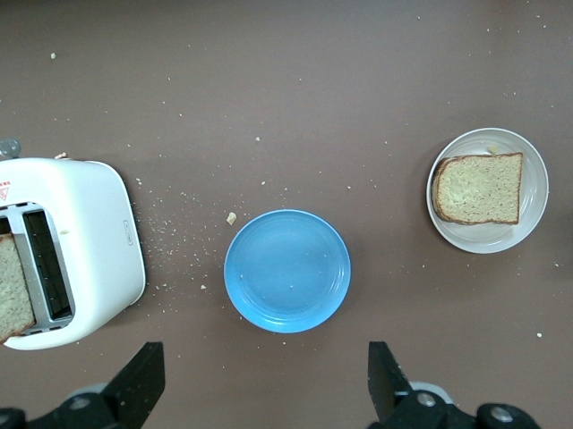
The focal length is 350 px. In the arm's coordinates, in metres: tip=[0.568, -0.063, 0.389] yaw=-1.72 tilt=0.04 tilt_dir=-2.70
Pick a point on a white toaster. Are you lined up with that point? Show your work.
White toaster: at (66, 209)
Where the gripper would land: (277, 227)
Error right in the image ≈ -0.233 m
Error up in the image ≈ 0.050 m
Image right, in the arm's axes = (cos(yaw), sin(yaw)) = (cos(-1.72), sin(-1.72)) = (-0.149, -0.989)
Image up, in the arm's axes = (-sin(yaw), cos(yaw)) = (0.989, -0.149)
Move = error right × image right + error up × image up = -0.233 × (-0.149, -0.989) + 0.050 × (0.989, -0.149) = (0.084, 0.223) m
Target = tip + move = (0.568, -0.063) + (0.084, 0.223) = (0.652, 0.160) m
Length of the move = √(0.084² + 0.223²) = 0.238 m
Lined up (within 0.02 m)? 0.238 ≥ 0.02, so no
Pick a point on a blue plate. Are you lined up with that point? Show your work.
Blue plate: at (287, 263)
Where the gripper would land: (277, 227)
Error right in the image ≈ 0.016 m
Error up in the image ≈ -0.058 m
Image right, in the arm's axes = (cos(yaw), sin(yaw)) = (cos(-1.72), sin(-1.72)) = (-0.149, -0.989)
Image up, in the arm's axes = (-sin(yaw), cos(yaw)) = (0.989, -0.149)
Move = error right × image right + error up × image up = 0.016 × (-0.149, -0.989) + (-0.058) × (0.989, -0.149) = (-0.060, -0.007) m
Target = tip + move = (0.568, -0.063) + (-0.060, -0.007) = (0.508, -0.070) m
Length of the move = √((-0.060)² + (-0.007)²) = 0.060 m
Lined up (within 0.02 m)? 0.060 ≥ 0.02, so no
